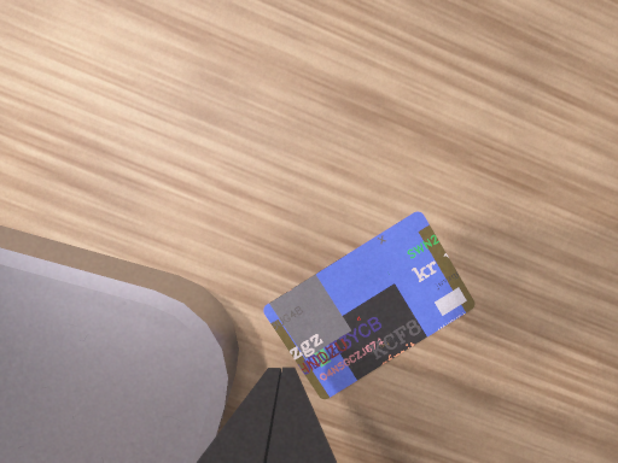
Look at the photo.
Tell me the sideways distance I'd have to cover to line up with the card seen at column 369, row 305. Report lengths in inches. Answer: 1.5 in to the right
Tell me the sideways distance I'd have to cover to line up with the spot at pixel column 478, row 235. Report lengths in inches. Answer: 3.5 in to the right
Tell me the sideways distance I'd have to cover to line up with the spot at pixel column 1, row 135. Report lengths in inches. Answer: 4.8 in to the left
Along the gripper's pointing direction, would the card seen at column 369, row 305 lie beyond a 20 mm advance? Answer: yes
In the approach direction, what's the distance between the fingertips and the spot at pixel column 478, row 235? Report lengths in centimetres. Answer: ~4.6 cm
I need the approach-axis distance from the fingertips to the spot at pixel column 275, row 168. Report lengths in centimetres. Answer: ~4.3 cm
